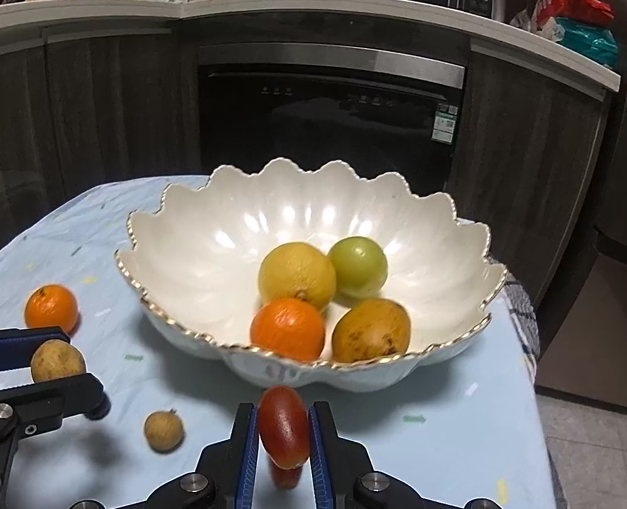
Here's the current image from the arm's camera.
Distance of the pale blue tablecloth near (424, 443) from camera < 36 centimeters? Yes
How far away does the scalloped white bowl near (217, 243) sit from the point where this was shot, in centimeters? It's about 33.2 centimeters away.
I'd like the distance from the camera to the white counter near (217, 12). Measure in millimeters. Somewhere near 651 millimeters.
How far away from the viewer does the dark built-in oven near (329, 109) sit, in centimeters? About 74.5 centimeters.
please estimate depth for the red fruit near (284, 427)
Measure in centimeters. 10.4 centimeters, roughly.
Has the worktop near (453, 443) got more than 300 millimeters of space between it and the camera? No
